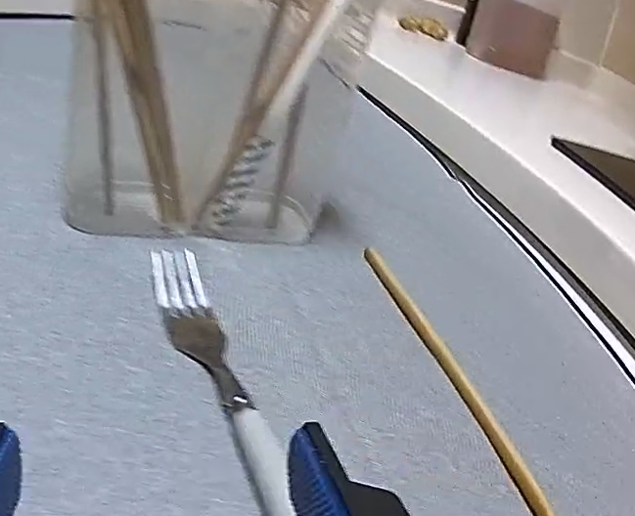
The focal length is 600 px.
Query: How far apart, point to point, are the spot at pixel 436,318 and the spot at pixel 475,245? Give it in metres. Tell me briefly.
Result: Going straight from the spot at pixel 436,318 to the spot at pixel 475,245 covers 0.103 metres.
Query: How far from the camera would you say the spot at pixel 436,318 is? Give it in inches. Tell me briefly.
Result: The range from the camera to the spot at pixel 436,318 is 12.6 inches.
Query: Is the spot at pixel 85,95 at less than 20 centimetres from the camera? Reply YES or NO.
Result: NO
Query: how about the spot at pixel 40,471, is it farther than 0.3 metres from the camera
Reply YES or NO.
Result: NO
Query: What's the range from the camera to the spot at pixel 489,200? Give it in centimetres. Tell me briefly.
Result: The range from the camera to the spot at pixel 489,200 is 46.6 centimetres.
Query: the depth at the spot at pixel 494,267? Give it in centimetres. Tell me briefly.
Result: Seen from the camera, the spot at pixel 494,267 lies at a depth of 38.8 centimetres.
